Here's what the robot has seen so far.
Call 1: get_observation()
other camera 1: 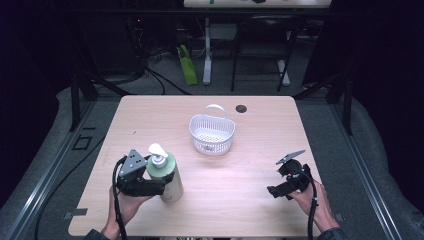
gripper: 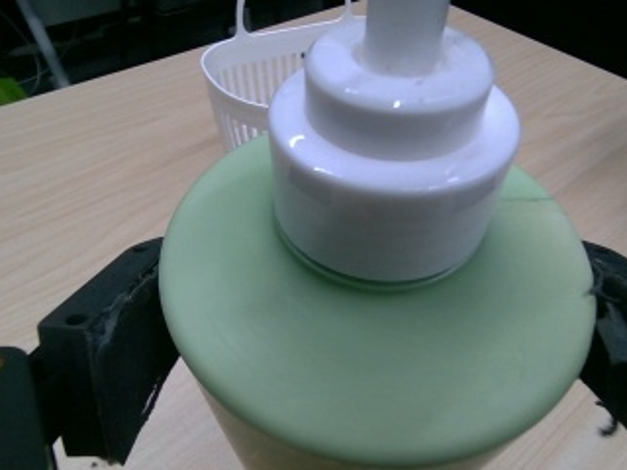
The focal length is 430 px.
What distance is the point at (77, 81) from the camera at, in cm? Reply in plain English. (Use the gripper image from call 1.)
Depth: 166.5 centimeters.
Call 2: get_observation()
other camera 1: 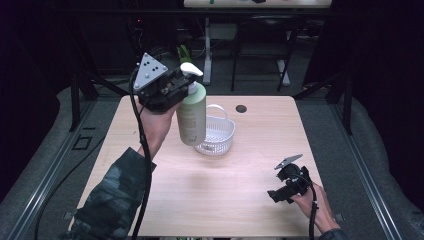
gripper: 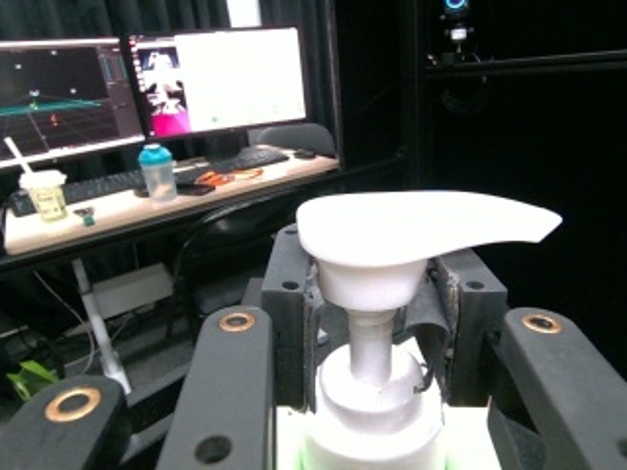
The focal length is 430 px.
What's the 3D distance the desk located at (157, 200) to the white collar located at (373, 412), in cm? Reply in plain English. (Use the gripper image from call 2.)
They're about 125.0 centimeters apart.
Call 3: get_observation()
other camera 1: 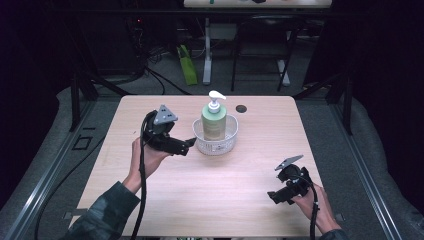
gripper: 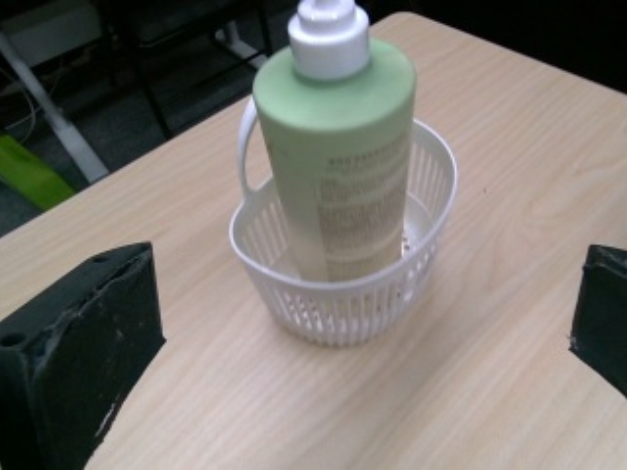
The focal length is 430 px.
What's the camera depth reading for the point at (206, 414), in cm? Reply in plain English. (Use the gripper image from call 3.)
30.0 centimeters from the camera.
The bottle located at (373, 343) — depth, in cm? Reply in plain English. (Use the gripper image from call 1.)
It's roughly 5.7 centimeters from the lens.
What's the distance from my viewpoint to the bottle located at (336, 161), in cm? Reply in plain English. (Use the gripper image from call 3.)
19.6 centimeters, roughly.
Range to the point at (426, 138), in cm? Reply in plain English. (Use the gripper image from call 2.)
The point at (426, 138) sits about 140.2 centimeters away.
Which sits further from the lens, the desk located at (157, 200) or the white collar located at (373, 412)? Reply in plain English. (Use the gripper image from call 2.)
My answer is the desk.
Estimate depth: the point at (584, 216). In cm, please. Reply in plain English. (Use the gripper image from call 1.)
I'd estimate 33.2 centimeters.
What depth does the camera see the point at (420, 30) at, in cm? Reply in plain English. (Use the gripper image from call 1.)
It's about 4.6 centimeters away.
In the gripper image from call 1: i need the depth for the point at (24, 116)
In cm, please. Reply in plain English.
The camera is 43.1 centimeters from the point at (24, 116).
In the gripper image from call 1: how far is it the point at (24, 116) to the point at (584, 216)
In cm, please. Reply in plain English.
Just about 52.6 centimeters.
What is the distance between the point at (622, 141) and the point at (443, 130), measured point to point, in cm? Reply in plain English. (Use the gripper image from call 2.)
Somewhere around 53.4 centimeters.
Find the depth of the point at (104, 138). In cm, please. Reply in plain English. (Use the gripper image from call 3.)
The depth is 153.6 centimeters.
